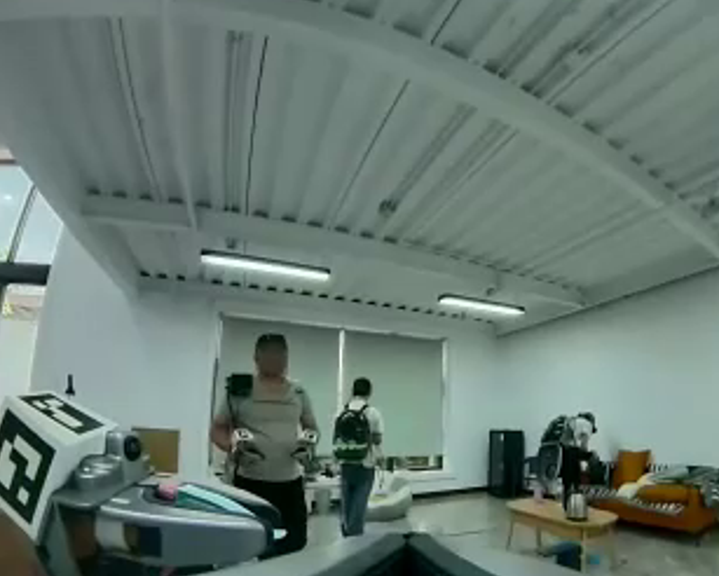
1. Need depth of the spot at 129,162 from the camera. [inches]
About 99.0 in
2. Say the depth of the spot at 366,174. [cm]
About 264.7 cm
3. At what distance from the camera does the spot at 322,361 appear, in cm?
About 516.8 cm
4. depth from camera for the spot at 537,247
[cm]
About 336.6 cm
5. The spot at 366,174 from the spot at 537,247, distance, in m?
About 1.914 m
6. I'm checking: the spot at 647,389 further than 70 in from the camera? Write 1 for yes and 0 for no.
1
